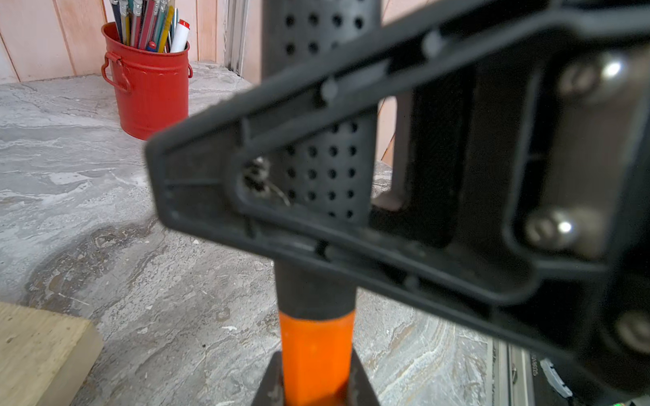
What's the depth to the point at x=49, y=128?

32.9cm.

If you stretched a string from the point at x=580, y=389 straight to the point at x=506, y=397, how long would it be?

8.0cm.

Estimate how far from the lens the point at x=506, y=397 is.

28.2cm.

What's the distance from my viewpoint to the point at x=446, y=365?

28.5cm.

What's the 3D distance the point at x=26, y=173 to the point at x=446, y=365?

48.5cm.

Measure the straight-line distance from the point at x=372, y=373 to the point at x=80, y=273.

27.7cm.

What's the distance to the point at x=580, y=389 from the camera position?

28.9cm.

